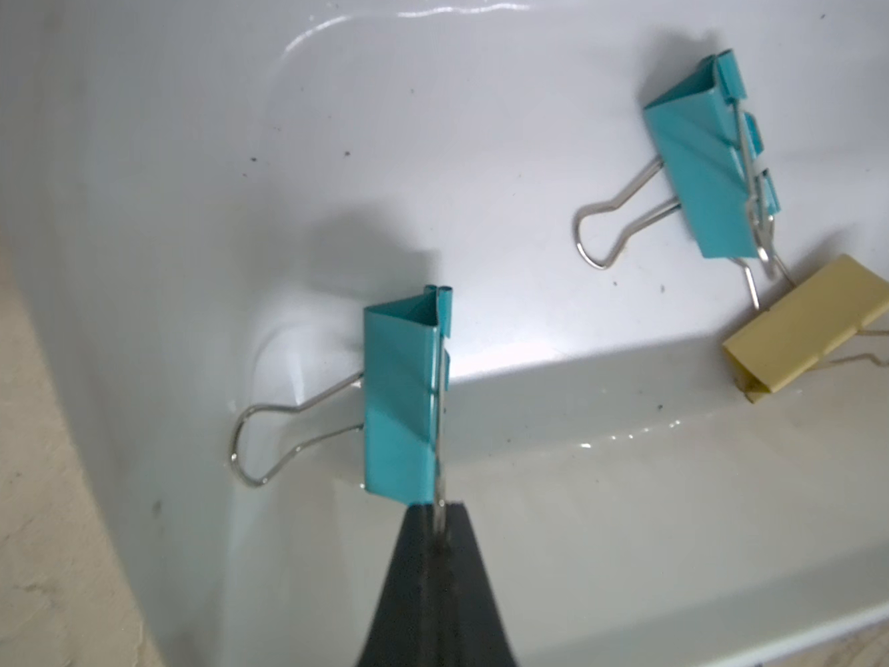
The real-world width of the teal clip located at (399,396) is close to 0.9 inches.
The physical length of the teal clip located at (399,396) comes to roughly 2.1 inches.
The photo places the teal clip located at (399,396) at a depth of 4.7 inches.
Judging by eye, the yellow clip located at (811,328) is 5.8 inches from the camera.
